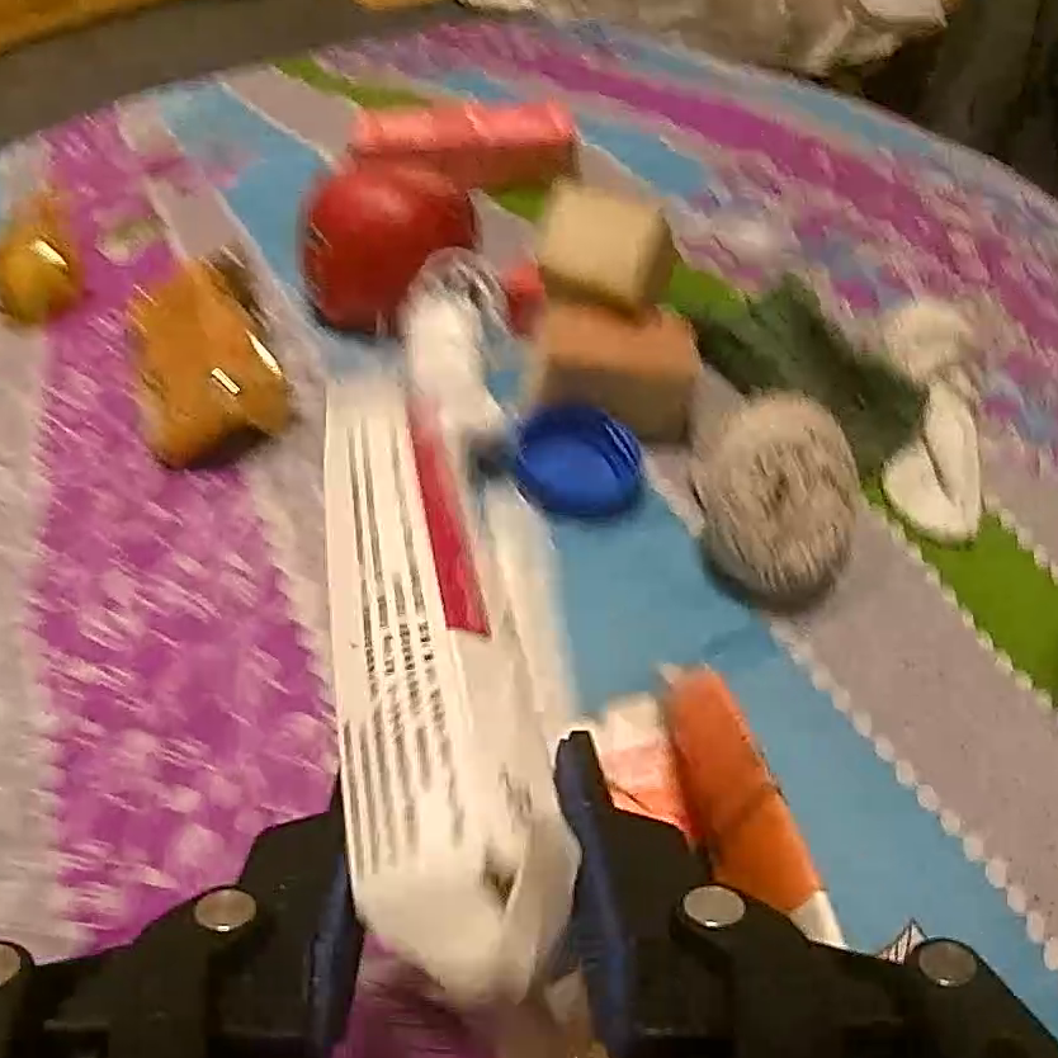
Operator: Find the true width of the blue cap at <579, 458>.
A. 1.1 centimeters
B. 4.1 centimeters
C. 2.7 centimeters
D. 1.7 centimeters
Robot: B
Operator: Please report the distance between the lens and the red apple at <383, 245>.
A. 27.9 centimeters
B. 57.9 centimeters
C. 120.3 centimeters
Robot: A
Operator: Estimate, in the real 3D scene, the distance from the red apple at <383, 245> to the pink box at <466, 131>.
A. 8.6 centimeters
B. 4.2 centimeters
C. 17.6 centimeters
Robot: C
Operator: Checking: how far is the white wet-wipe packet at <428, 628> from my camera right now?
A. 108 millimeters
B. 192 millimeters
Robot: A
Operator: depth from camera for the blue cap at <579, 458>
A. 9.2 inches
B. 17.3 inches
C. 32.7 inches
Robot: A
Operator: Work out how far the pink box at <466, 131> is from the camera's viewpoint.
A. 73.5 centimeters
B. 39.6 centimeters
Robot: B
